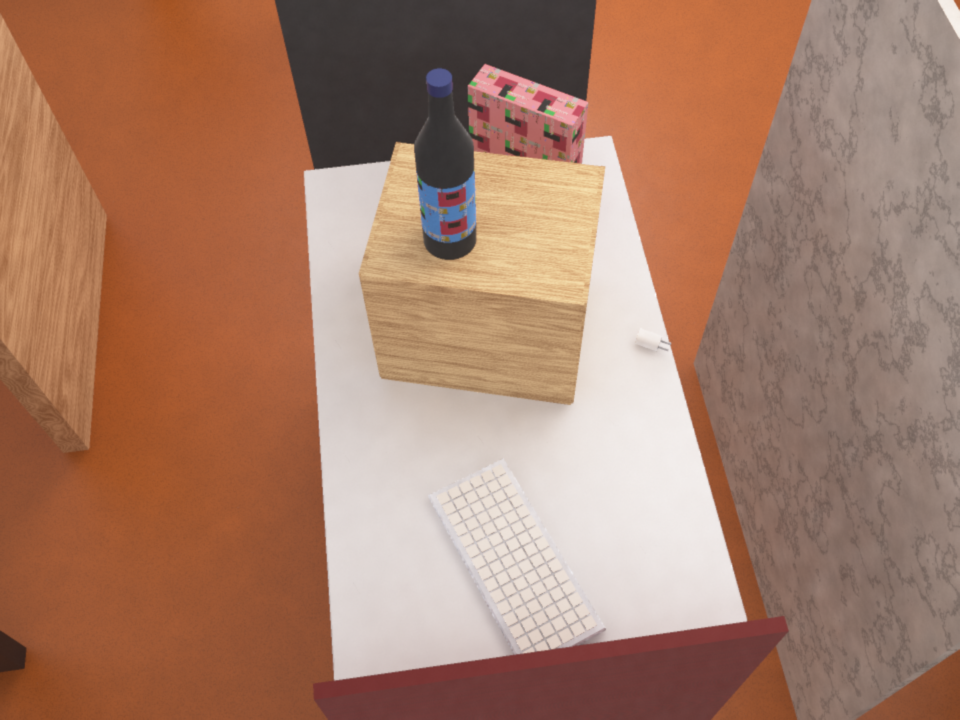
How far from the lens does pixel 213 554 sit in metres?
2.461

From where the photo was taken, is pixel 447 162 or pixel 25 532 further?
pixel 25 532

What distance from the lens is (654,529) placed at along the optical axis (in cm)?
148.0

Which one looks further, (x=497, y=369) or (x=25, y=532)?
(x=25, y=532)

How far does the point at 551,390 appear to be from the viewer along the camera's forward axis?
156.2 cm

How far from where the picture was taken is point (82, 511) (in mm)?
2527

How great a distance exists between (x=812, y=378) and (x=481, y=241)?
2.720ft

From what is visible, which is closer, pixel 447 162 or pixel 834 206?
pixel 447 162

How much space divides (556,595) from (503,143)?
734 mm

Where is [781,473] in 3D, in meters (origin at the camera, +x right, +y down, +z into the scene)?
(0.650, 0.245, 2.138)

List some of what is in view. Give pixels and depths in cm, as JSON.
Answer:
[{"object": "bottle", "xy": [445, 175], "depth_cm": 124.2}]

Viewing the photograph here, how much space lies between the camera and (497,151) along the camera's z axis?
166.4cm

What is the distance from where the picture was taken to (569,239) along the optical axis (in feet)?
4.616

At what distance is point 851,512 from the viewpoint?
1.797 m

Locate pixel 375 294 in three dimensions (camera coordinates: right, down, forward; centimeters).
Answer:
(-14.9, -9.3, 141.3)

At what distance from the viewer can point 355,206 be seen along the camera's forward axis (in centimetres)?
181.4

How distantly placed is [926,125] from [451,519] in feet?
2.875

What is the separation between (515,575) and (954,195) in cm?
79.8
